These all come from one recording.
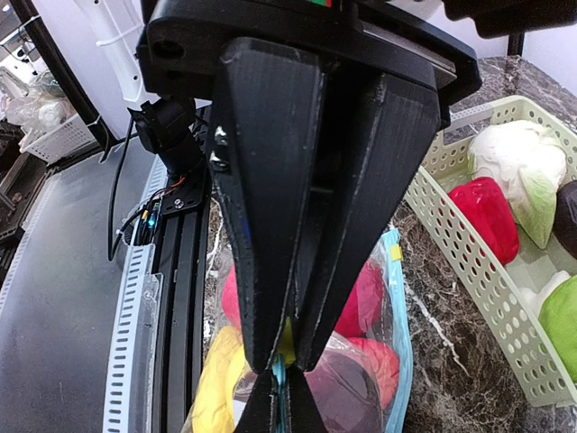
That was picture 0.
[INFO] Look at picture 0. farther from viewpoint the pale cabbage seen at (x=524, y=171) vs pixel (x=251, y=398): pale cabbage seen at (x=524, y=171)
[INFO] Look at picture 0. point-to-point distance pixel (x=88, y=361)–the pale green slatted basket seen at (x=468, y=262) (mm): 430
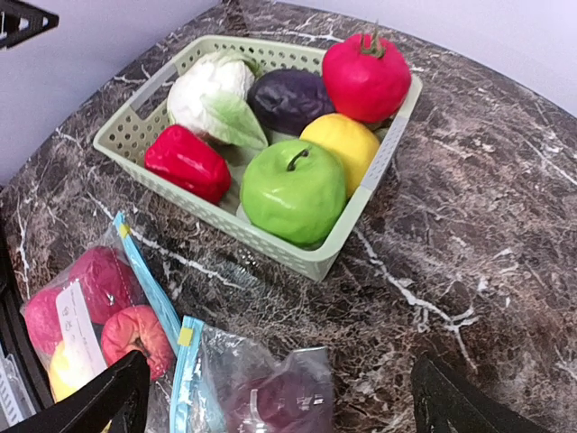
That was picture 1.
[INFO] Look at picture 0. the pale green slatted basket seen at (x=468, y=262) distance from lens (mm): 232
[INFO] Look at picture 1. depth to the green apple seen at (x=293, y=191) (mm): 189
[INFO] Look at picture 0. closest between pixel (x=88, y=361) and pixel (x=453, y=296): pixel (x=453, y=296)
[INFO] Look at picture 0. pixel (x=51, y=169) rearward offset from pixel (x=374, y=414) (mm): 593
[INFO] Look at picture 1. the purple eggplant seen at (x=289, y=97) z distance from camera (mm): 286
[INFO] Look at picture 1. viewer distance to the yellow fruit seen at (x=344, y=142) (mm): 240
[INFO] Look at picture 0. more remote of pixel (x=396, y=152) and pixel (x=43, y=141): pixel (x=43, y=141)
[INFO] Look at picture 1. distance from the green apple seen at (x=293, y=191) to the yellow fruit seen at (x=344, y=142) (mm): 80
